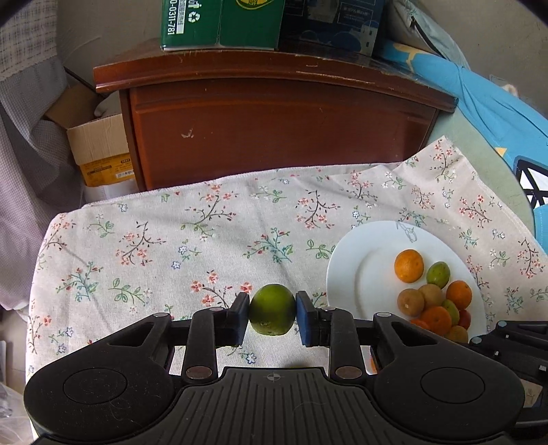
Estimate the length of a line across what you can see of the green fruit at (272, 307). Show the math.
True size ≈ 3.0 cm
Endpoints: (272, 283), (272, 335)
Apparent size = 335 - 283 = 52 px
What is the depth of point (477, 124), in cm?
26.8
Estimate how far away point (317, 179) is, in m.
0.339
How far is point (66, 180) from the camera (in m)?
0.343
